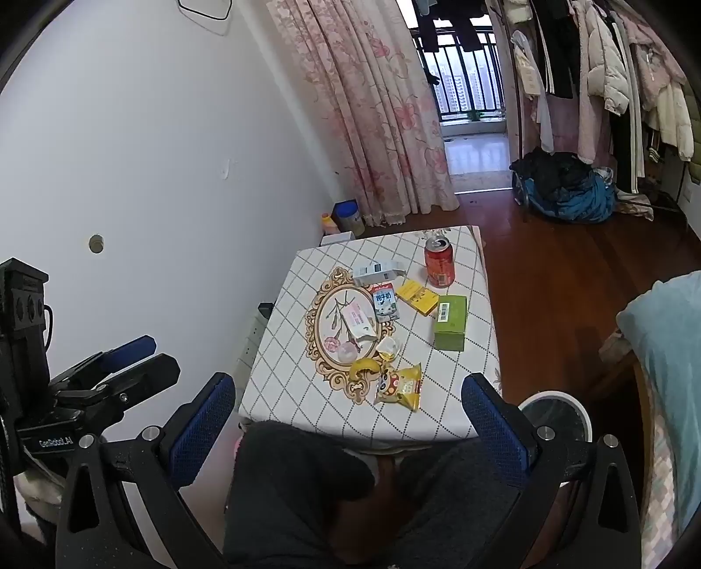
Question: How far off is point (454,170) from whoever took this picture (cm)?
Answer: Roughly 181 centimeters.

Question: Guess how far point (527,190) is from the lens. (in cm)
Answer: Close to 115 centimeters.

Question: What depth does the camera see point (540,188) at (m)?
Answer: Estimated at 1.06 meters.

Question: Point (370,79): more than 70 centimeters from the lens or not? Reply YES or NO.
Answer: YES

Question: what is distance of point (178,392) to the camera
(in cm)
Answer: Point (178,392) sits about 62 centimeters away.

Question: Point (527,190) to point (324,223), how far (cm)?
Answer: 116 centimeters

